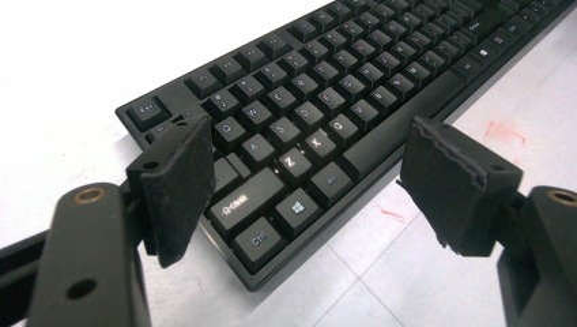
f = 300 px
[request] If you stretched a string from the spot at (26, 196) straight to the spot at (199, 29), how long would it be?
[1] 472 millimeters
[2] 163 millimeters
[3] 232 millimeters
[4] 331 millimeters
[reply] 2
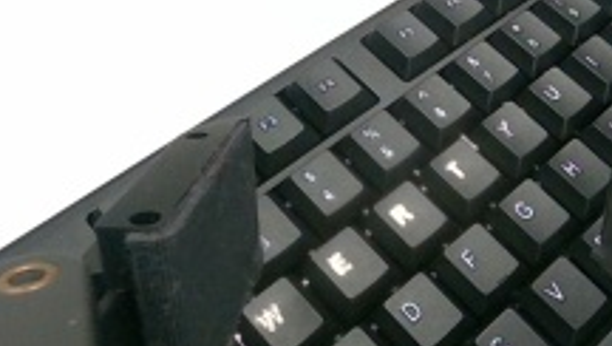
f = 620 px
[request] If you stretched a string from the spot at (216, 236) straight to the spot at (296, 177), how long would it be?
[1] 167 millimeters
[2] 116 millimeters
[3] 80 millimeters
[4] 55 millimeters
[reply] 4
